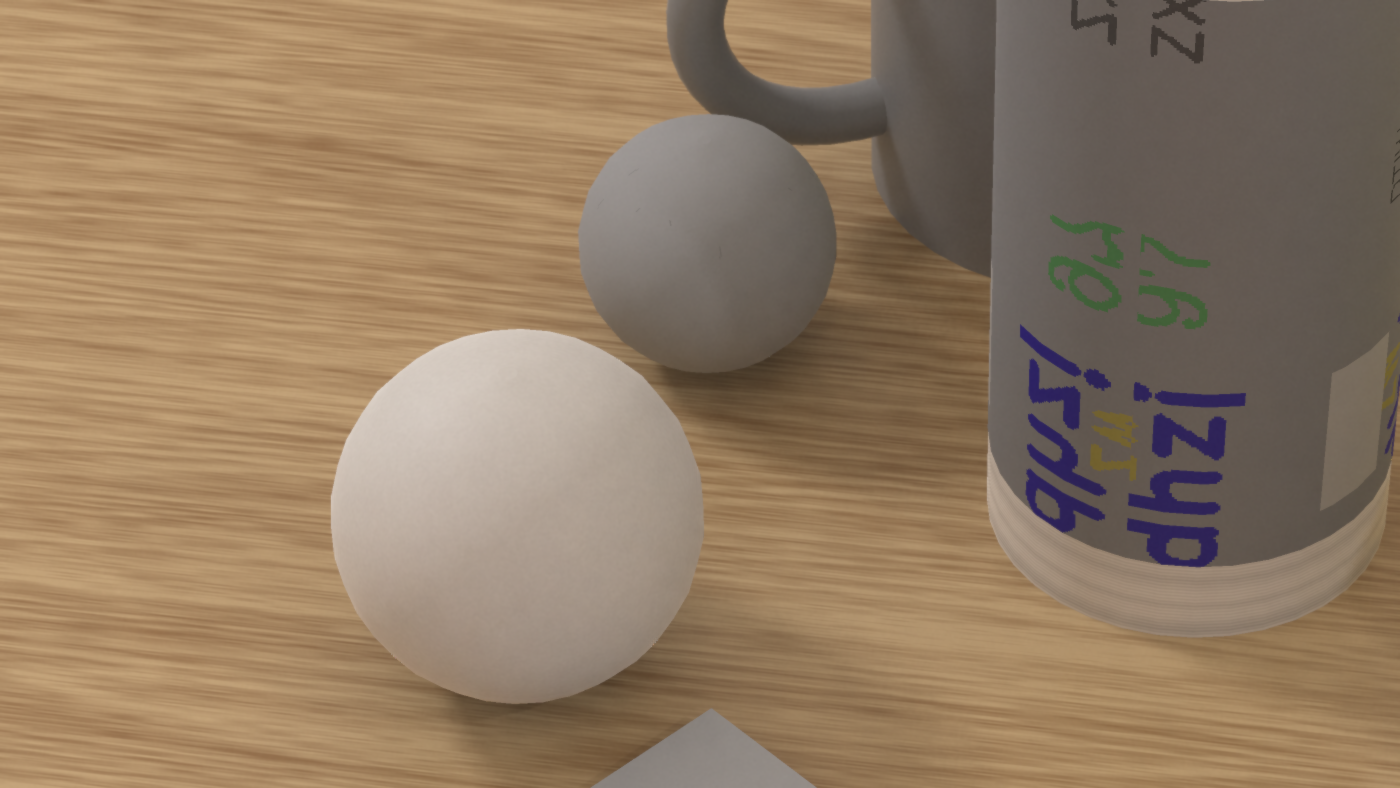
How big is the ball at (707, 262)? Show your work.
Physical span ≈ 4.2 cm
Opposite edges: (707, 114), (707, 372)
Span in the image = 372 − 114 = 258 px
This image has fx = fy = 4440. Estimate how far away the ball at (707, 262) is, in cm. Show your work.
Distance from the camera = focal length × physical span ÷ span in the image = 4440 × 4.2 ÷ 258 = 72.3 cm
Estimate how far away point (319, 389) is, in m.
0.742
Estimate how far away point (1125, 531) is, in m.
0.680
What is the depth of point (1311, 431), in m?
0.668
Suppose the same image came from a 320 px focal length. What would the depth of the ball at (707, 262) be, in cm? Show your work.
Distance from the camera = focal length × physical span ÷ span in the image = 320 × 4.2 ÷ 258 = 5.2 cm
